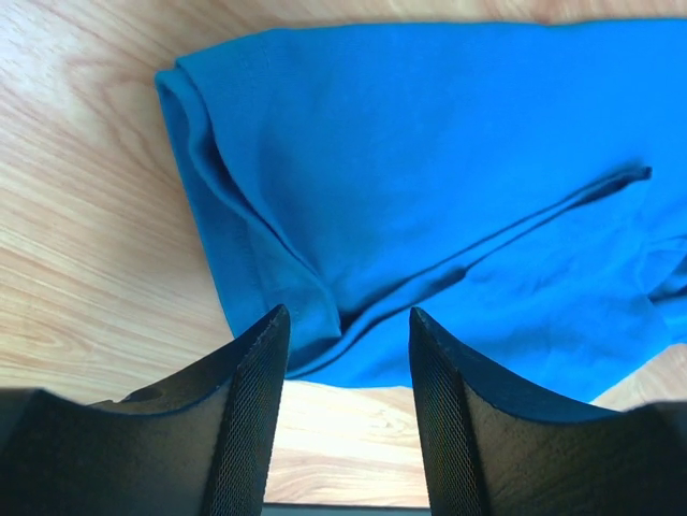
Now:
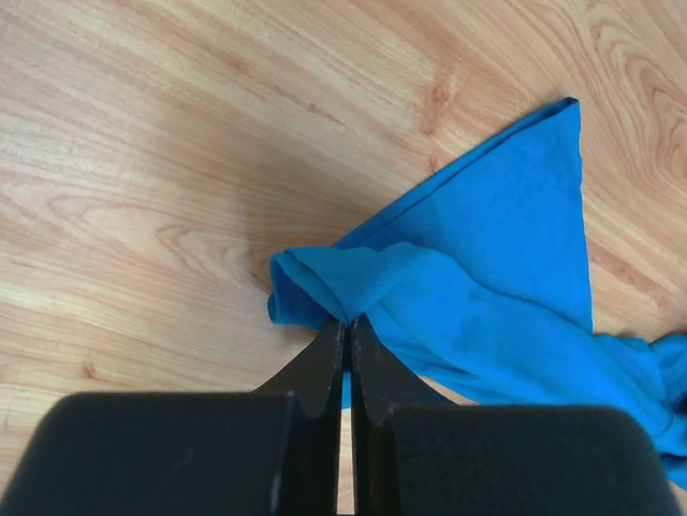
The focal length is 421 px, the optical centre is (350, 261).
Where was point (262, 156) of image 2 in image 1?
out of view
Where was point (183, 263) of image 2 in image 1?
[113, 137]
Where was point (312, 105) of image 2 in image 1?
out of view
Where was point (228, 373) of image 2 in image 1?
[166, 327]
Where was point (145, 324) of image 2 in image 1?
[31, 230]
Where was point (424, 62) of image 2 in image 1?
out of view
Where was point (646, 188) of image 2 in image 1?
out of view
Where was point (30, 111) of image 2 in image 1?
out of view
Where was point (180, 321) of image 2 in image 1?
[97, 237]
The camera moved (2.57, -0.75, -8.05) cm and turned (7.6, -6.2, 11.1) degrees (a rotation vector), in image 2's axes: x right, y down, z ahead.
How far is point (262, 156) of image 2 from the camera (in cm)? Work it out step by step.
In image 1: out of view, so can't triangulate
Depth ≈ 19.8 cm
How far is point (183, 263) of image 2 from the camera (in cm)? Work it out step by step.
In image 1: (113, 137)
Lens distortion: small
With the camera's turn undone = (113, 137) rotated by (-7.6, 6.2, -11.1) degrees = (161, 240)
Disparity in y = 240 − 263 = -23 px
Pixels from centre = 240 − 261 = -21 px
Depth = (focal length × move down − pixels from centre × move ahead) ÷ disparity = (421 × (-0.75) − (-21) × (-8.05)) ÷ (-23) = (-315.75 − 169.05) ÷ (-23) = -484.8 ÷ (-23) = 21.1 cm
